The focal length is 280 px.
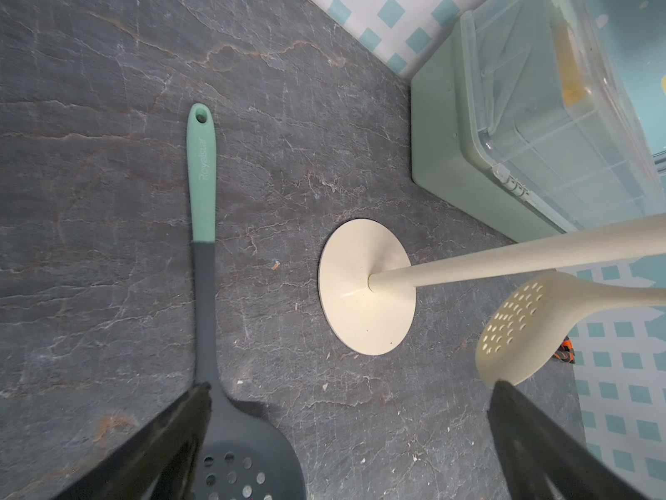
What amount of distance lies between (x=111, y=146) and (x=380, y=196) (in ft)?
0.865

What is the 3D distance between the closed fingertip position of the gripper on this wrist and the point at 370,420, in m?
0.214

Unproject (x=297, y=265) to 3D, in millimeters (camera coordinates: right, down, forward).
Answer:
(-32, 13, 269)

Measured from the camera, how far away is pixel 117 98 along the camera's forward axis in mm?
214

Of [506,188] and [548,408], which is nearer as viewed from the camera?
[506,188]

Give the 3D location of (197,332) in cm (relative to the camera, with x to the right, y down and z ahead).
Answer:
(-9.7, 5.5, 21.0)

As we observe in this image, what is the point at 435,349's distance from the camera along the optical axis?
13.89 inches

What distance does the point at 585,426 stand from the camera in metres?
0.606

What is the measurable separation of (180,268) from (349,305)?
15.4 centimetres

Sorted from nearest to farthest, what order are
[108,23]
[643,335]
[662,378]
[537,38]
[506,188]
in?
[108,23] → [537,38] → [506,188] → [662,378] → [643,335]

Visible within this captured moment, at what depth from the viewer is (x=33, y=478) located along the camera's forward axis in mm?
158

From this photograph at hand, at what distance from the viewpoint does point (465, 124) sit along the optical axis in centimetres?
30.9

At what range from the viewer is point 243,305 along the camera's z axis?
0.767 feet

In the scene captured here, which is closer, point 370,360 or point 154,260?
point 154,260

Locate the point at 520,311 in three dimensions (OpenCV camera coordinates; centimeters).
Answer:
(13.3, 4.0, 18.9)

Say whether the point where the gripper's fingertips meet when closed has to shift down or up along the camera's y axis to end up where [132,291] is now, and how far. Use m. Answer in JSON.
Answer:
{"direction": "up", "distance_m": 0.022}

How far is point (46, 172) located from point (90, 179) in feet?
0.066

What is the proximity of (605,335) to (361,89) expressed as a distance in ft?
2.453

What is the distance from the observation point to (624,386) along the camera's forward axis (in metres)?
0.569

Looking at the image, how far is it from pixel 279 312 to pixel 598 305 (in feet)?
0.742

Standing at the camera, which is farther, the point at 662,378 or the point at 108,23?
the point at 662,378

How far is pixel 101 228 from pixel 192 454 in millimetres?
167

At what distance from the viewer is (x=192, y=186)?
0.223 metres

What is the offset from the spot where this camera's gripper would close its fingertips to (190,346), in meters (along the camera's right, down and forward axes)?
(-0.107, 0.016, 0.112)

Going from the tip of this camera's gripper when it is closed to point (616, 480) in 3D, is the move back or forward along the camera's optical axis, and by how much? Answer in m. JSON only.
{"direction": "back", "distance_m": 0.040}

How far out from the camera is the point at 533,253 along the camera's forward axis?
175 millimetres

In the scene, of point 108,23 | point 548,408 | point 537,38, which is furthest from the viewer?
point 548,408
